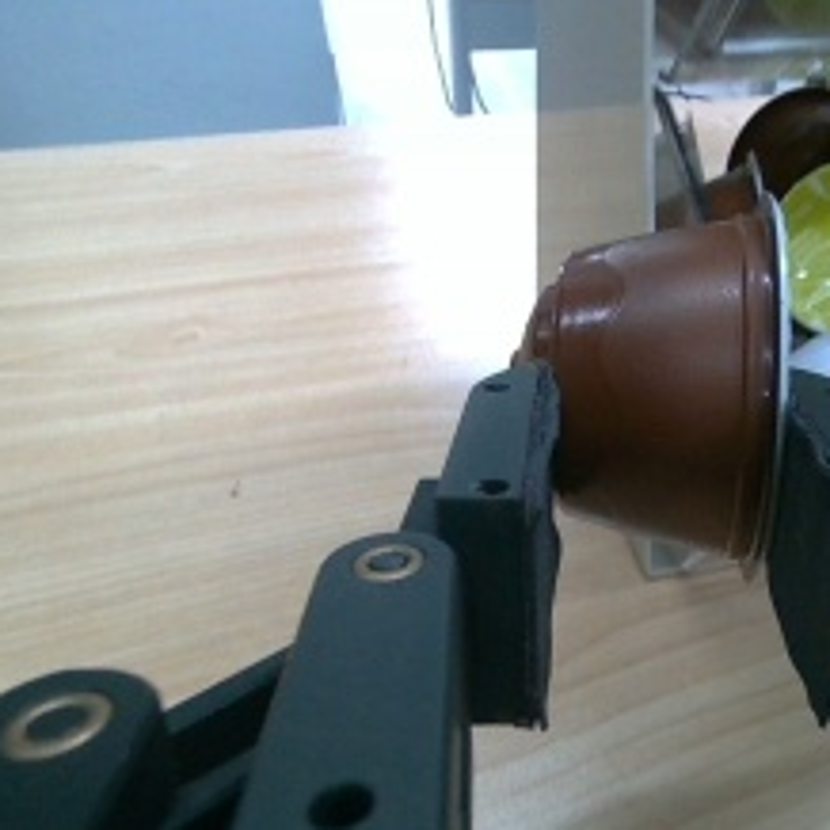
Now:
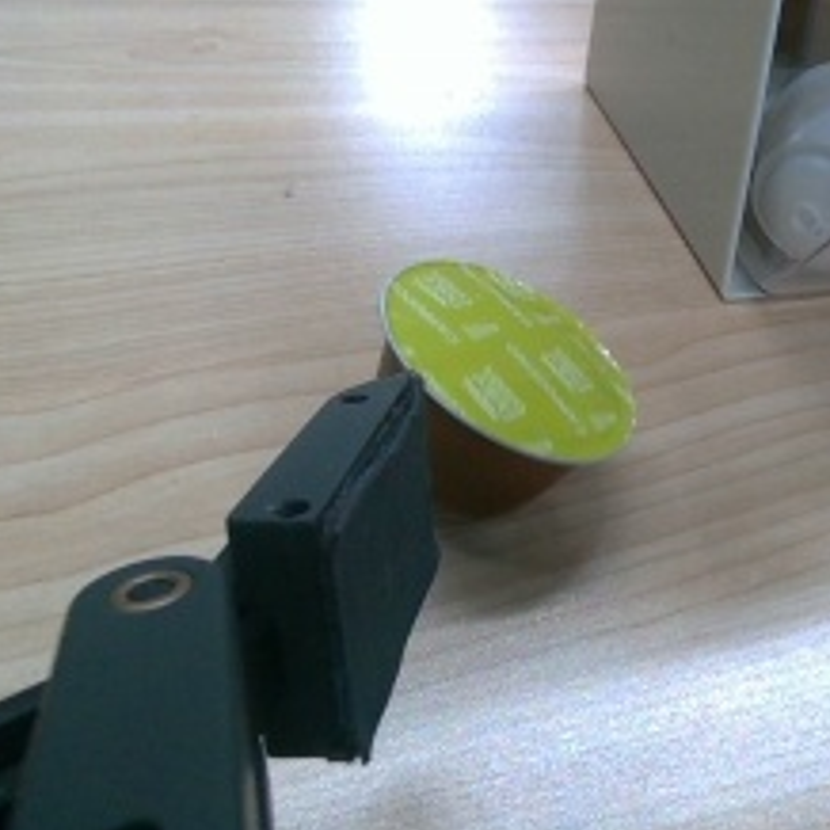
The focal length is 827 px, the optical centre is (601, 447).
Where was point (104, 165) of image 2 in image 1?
[72, 478]
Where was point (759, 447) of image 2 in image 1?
[667, 757]
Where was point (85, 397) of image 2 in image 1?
hidden
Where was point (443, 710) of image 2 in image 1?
out of view
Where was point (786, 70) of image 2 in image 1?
hidden
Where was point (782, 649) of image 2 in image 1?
out of view
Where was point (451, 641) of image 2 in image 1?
out of view
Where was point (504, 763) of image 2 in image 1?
out of view
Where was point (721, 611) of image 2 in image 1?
out of view
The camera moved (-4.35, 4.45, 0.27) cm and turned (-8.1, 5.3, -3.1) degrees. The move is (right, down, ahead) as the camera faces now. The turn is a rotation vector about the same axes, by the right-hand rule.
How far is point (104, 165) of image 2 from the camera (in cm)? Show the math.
Same point in image 1: (72, 478)
Lens distortion: small
Without the rotation = (72, 478) rotated by (8.1, -5.3, 3.1) degrees = (-45, 326)
Parallax in y = 326 - 165 = 161 px
Pixels from centre = 326 - 447 = -121 px
Depth = (focal length * move down - pixels from centre * move ahead) / parallax = (827 * 4.45 - (-121) * 0.27) / 161 = (3680.15 - (-32.67)) / 161 = 3712.82 / 161 = 23.1 cm
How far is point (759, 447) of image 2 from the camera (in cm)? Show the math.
Same point in image 1: (667, 757)
Lens distortion: small
Without the rotation = (667, 757) rotated by (8.1, -5.3, 3.1) degrees = (576, 630)
Parallax in x = 576 - 759 = -183 px
Pixels from centre = 576 - 601 = -25 px
Depth = (focal length * move right - pixels from centre * move ahead) / parallax = (827 * (-4.35) - (-25) * 0.27) / (-183) = (-3597.45 - (-6.75)) / (-183) = -3590.7 / (-183) = 19.6 cm
